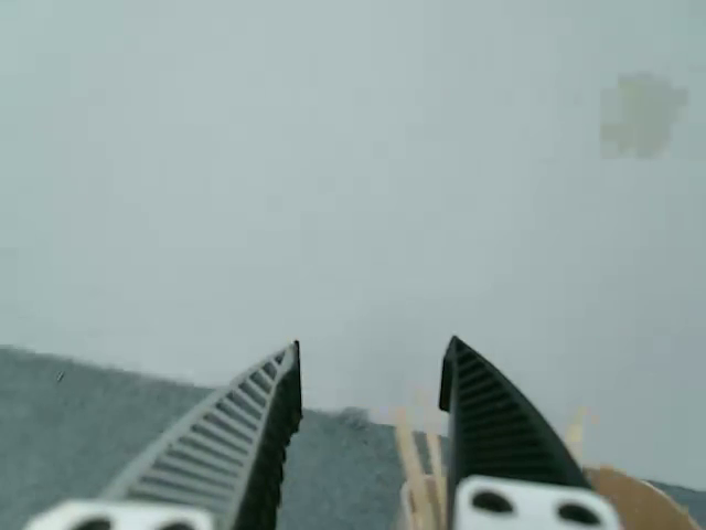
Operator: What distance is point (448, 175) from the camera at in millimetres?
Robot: Approximately 428 mm
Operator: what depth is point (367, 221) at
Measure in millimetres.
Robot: Approximately 448 mm
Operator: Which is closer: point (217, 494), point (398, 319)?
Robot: Point (217, 494)
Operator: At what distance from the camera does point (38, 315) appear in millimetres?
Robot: Approximately 507 mm
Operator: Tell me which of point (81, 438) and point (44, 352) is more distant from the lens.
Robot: Point (44, 352)
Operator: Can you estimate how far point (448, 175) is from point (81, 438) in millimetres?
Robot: Approximately 398 mm
